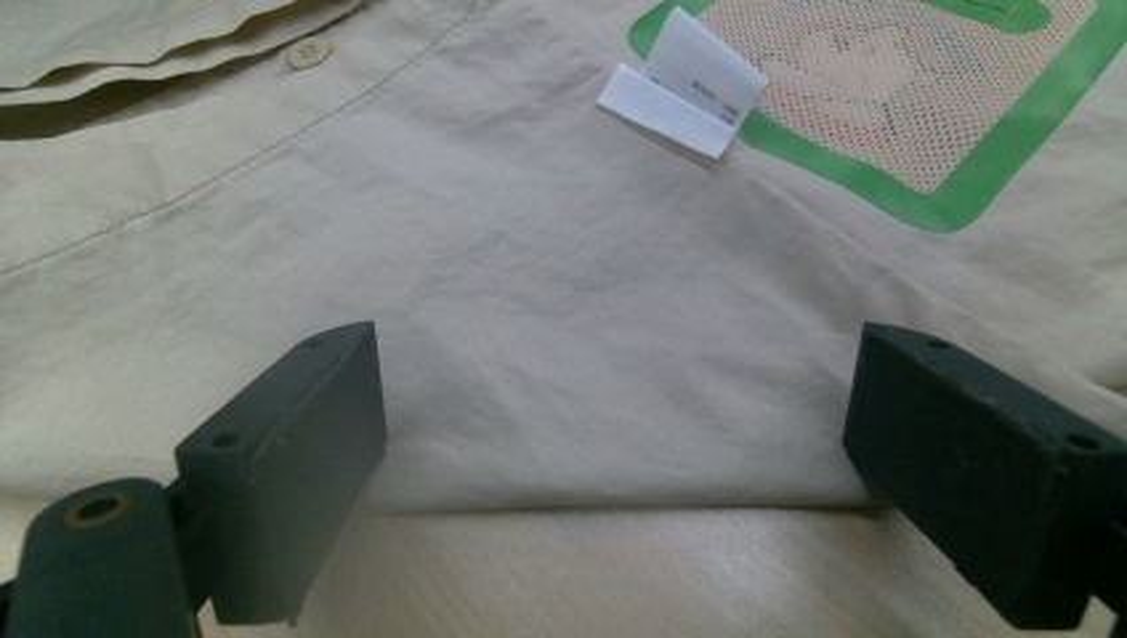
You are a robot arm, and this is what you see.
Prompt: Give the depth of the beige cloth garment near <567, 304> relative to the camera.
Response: ~4 inches.

